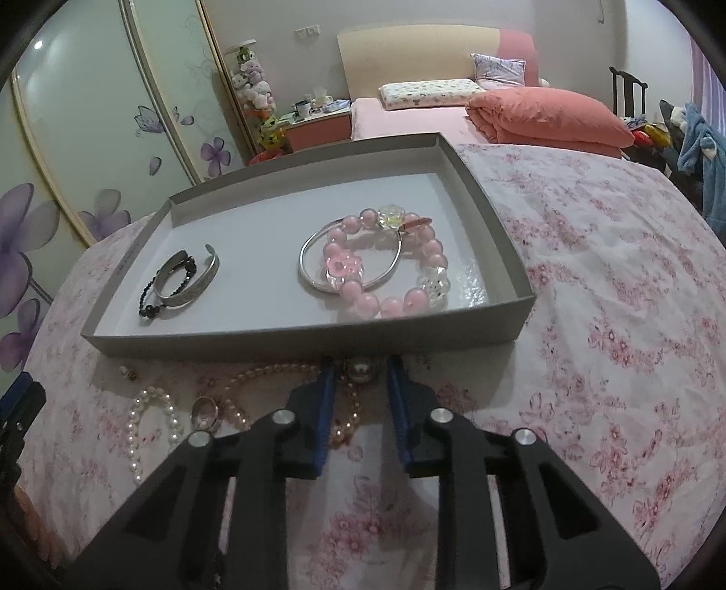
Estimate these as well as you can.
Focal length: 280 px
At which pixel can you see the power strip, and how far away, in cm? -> I can't spot any power strip.
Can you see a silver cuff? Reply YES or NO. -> YES.
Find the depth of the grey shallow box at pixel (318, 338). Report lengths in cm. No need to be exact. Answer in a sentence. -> I'd estimate 12 centimeters.
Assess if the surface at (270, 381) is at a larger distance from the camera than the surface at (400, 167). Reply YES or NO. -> NO.
